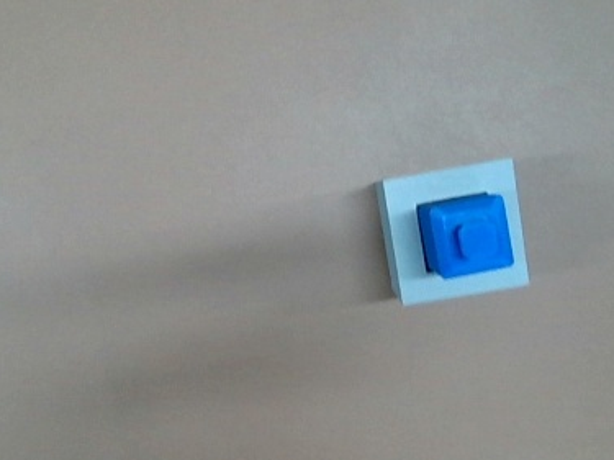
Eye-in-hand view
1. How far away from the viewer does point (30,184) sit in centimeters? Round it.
Point (30,184) is at a depth of 54 centimetres.
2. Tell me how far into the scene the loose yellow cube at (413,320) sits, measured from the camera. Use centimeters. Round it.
I can't see the loose yellow cube here.
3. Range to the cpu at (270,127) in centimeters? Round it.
I'd need a view that shows the cpu, and this one doesn't.
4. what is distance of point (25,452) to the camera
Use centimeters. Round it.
Measured from the camera, point (25,452) is 55 centimetres away.
